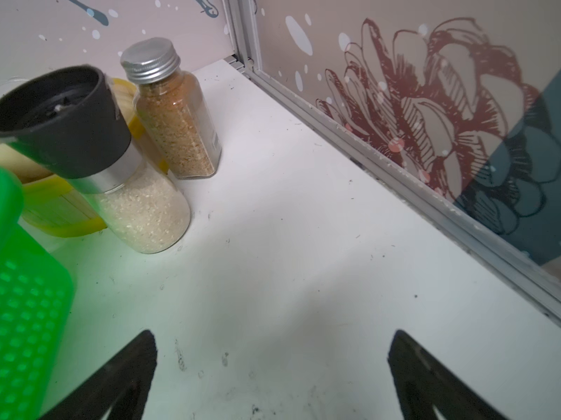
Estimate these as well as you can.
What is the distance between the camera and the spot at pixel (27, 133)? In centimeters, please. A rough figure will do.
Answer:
About 11 cm from the camera.
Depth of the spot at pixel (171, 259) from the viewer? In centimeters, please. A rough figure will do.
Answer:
I'd say 21 cm.
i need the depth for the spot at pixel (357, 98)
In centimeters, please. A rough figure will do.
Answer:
About 31 cm.
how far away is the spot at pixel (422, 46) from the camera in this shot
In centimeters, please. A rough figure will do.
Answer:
Its depth is about 22 cm.
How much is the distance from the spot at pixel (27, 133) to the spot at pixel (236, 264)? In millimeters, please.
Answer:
roughly 148 mm
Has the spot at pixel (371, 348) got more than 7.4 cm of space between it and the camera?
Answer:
Yes
